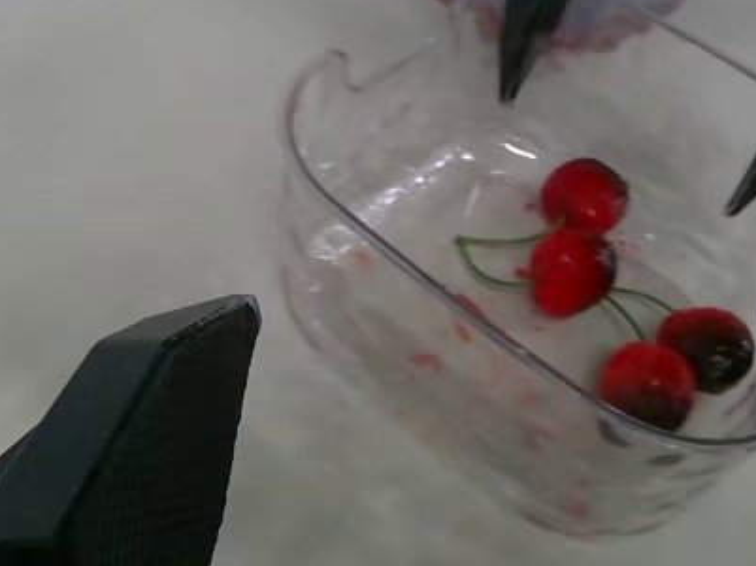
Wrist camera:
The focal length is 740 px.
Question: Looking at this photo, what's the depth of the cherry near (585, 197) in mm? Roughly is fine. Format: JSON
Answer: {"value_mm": 260}

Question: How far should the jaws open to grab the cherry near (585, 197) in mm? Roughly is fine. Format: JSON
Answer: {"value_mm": 30}

